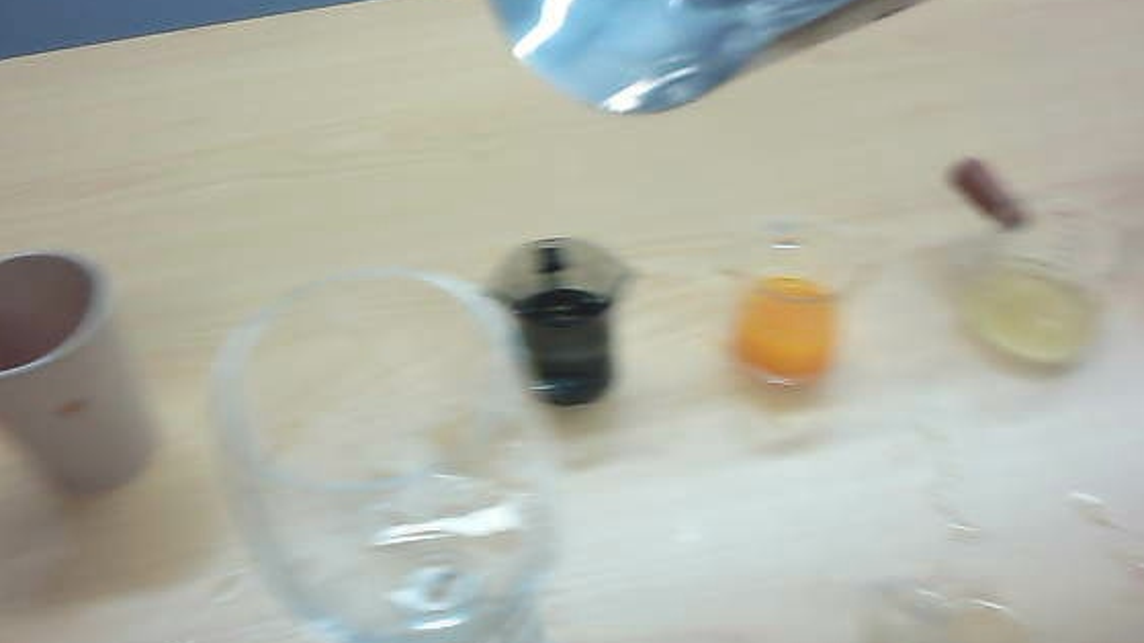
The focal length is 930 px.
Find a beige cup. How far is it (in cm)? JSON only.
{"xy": [56, 381], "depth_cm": 36.6}
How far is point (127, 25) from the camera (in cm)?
70.2
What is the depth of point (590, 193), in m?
0.559
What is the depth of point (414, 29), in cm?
70.2
